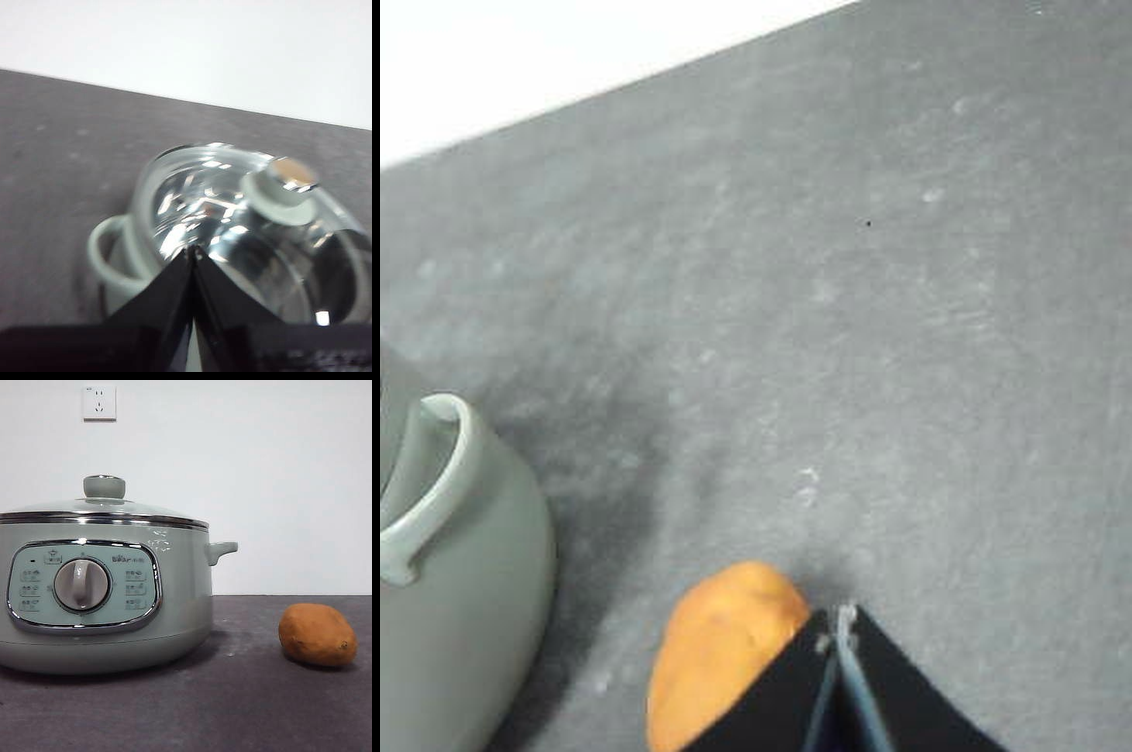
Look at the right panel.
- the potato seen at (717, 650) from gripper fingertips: 175 mm
